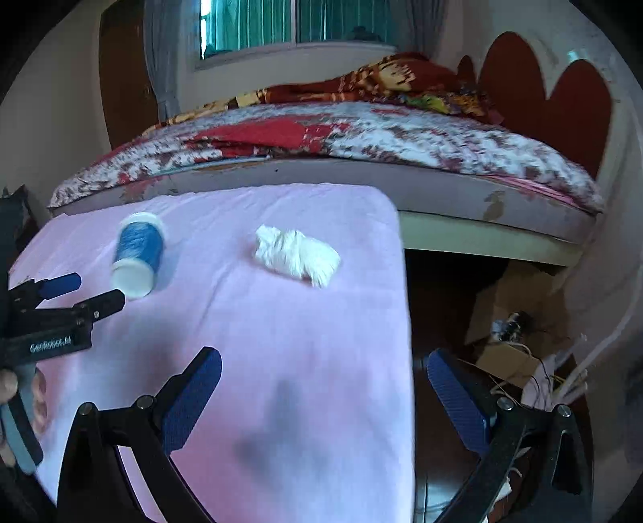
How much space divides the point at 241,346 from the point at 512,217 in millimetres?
583

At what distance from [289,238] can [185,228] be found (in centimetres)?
19.5

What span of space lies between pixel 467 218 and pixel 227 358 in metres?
0.51

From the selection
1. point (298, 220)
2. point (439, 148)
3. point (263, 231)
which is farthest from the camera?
point (439, 148)

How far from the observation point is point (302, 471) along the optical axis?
0.11 meters

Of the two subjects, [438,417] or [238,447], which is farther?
[438,417]

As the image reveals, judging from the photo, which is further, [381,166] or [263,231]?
[381,166]

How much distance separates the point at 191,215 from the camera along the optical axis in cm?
33.7

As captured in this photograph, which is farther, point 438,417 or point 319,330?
point 438,417

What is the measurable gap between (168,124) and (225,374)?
1.40 metres

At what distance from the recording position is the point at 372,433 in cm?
12.9

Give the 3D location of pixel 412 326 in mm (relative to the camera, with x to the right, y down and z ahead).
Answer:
(264, 148, 694)

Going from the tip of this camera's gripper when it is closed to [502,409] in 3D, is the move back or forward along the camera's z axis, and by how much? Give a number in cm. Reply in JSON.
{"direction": "back", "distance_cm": 7.2}

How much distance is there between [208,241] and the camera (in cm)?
28.1

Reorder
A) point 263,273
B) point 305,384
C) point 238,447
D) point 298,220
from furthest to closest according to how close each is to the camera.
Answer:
point 298,220 → point 263,273 → point 305,384 → point 238,447

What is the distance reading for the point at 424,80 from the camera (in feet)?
2.56

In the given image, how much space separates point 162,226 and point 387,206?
298 millimetres

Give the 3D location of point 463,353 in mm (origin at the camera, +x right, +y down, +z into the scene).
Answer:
(405, 222, 612)

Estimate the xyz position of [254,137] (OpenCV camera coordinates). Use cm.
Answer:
(-13.1, -26.1, 39.6)

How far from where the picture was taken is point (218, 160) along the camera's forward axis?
42.0 centimetres

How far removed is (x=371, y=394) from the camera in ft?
0.49

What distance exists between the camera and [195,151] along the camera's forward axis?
1.356 feet

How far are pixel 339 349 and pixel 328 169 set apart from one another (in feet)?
1.11

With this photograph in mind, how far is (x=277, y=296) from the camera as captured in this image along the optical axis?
0.21 meters

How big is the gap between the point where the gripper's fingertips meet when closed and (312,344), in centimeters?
5.3

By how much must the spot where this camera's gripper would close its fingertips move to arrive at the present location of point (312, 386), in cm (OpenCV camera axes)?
(-0.9, 3.7, 2.6)

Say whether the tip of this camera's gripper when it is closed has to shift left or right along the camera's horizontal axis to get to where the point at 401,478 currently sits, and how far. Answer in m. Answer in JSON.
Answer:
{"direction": "right", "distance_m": 0.045}
